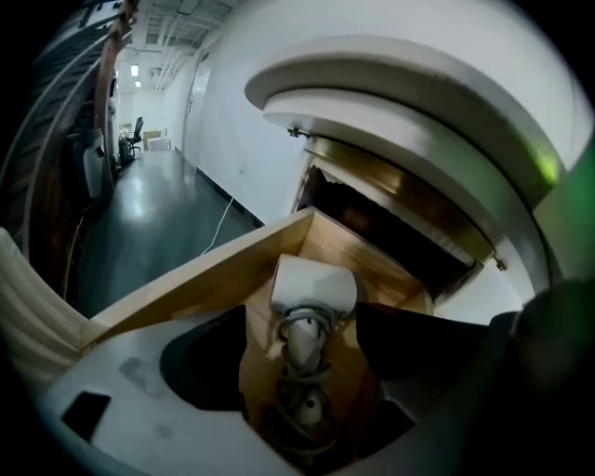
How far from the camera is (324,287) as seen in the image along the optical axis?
0.491 feet

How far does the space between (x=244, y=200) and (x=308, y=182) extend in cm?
106.4

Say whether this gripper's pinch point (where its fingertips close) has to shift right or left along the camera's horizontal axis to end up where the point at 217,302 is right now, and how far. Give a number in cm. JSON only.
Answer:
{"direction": "left", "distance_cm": 9.3}

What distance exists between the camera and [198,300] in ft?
0.318

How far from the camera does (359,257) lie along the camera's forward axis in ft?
0.668

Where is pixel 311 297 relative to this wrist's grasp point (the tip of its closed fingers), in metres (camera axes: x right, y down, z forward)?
(0.004, 0.011, 0.033)

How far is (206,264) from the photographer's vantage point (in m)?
0.093

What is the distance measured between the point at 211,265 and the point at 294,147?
2.643 feet

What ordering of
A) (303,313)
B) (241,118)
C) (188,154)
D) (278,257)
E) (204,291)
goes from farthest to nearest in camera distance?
1. (188,154)
2. (241,118)
3. (278,257)
4. (303,313)
5. (204,291)

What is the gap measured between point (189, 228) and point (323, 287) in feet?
3.729

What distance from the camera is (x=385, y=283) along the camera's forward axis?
0.195 m

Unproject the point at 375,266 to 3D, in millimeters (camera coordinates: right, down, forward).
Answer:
(112, 44, 195)

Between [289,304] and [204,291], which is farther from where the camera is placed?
[289,304]

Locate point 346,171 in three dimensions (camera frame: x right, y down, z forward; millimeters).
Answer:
(47, -68, 133)

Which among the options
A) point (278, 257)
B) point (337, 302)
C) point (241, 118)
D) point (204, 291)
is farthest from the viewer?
point (241, 118)

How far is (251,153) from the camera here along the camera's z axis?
0.910m

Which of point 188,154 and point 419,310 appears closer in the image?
point 419,310

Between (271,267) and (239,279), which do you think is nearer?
(239,279)

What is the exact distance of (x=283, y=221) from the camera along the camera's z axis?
0.167 metres

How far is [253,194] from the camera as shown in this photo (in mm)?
1021

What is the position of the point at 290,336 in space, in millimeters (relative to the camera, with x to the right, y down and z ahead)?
(-10, 95, 119)

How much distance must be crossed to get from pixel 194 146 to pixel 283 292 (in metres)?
2.432

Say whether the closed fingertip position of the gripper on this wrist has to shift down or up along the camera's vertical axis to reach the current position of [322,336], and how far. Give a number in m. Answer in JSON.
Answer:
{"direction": "down", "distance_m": 0.042}

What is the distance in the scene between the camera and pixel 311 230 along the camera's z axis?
0.231m

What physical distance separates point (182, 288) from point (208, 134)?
1907 millimetres

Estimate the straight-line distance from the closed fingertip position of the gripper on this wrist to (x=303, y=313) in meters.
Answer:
0.027

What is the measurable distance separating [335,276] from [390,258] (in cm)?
9.3
